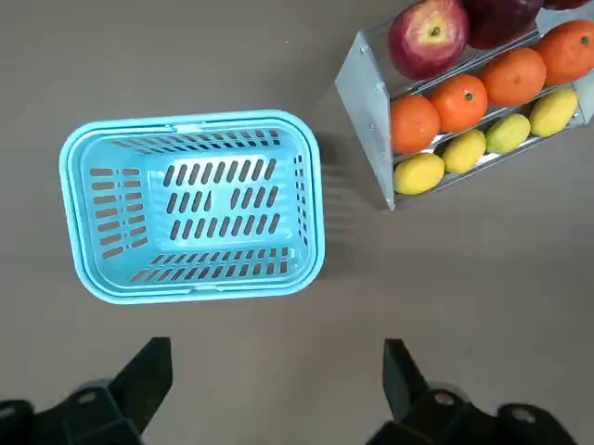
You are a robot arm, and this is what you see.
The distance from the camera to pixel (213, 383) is 68 centimeters.
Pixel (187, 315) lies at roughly 66 centimeters from the camera.
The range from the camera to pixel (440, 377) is 68 centimeters.
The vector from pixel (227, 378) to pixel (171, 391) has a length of 11 centimeters.
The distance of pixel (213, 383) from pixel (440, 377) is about 43 centimeters.
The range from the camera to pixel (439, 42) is 35 centimeters.
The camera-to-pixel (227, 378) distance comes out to 68 centimeters.
